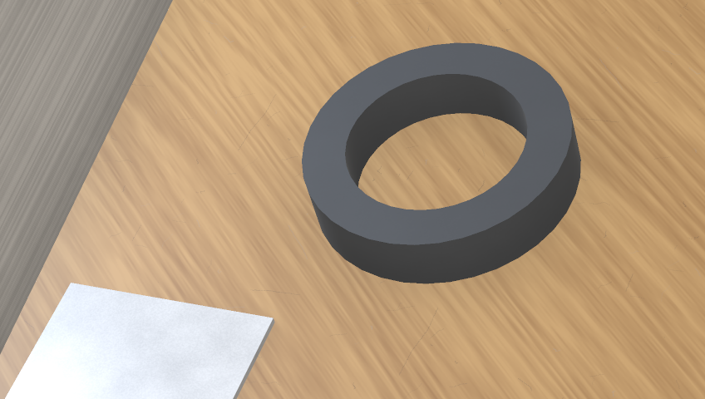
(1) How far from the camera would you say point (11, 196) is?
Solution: 101 centimetres
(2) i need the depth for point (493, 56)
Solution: 103 centimetres
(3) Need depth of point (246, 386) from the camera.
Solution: 97 centimetres
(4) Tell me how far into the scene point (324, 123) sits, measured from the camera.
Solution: 102 centimetres
